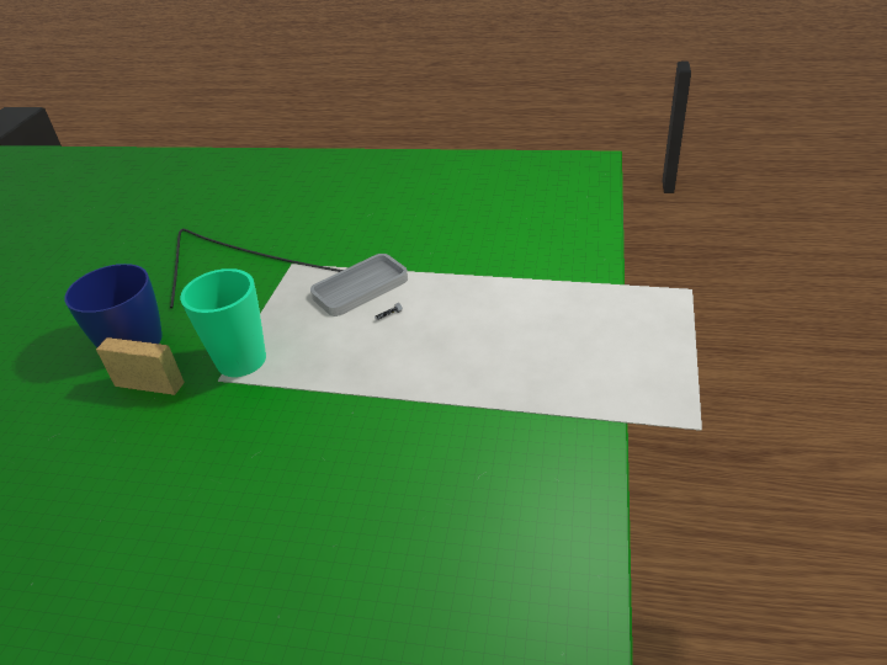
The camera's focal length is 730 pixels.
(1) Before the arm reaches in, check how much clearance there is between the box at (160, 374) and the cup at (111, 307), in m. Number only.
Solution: 0.014
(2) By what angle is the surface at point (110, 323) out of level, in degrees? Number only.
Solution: 86
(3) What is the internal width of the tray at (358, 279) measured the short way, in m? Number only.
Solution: 0.050
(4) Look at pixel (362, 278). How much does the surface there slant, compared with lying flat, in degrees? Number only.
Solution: 0
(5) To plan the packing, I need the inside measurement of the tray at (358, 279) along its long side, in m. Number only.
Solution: 0.100
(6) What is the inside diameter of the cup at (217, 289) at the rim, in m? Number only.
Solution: 0.064
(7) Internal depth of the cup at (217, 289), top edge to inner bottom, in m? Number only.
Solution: 0.092
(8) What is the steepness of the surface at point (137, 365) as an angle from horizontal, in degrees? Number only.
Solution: 90
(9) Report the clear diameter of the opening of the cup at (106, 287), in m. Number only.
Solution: 0.082
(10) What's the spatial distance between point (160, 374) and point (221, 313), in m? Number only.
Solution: 0.101
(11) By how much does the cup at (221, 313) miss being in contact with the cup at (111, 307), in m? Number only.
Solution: 0.064
